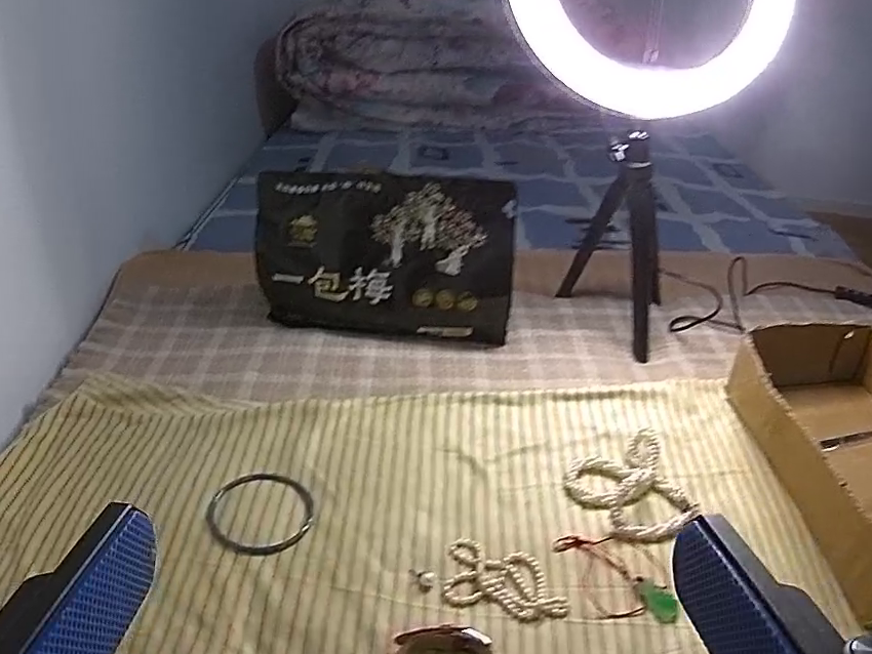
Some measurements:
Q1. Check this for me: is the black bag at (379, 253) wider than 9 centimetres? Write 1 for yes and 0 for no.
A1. 1

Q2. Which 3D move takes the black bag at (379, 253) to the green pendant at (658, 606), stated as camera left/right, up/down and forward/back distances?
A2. right: 17.2 centimetres, down: 23.2 centimetres, back: 22.5 centimetres

